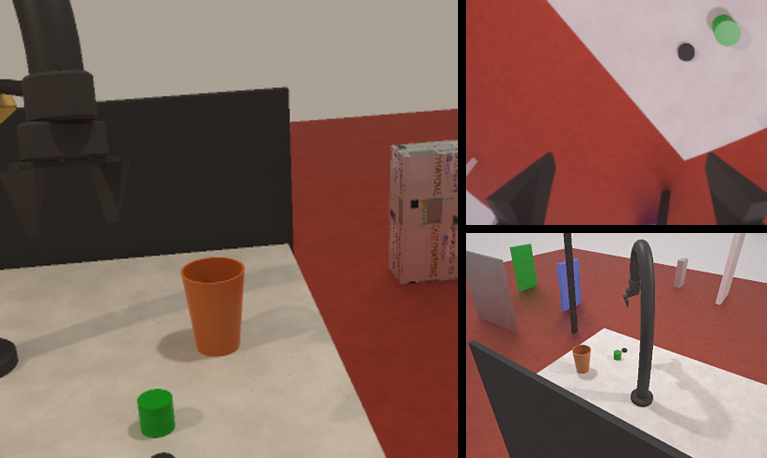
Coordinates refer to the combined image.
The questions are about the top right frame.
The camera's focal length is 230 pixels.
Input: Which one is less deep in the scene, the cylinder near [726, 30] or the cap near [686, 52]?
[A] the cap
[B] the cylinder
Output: [B]
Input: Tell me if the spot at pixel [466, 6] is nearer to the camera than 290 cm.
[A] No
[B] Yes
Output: [B]
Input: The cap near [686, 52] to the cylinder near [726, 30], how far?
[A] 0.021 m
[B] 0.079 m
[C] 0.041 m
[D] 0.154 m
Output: [B]
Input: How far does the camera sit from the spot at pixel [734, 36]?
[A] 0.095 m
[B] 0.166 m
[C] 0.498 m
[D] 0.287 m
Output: [D]
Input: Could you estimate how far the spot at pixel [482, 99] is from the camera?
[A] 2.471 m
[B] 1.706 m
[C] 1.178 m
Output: [B]
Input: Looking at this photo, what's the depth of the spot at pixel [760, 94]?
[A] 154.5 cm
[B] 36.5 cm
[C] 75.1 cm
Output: [B]
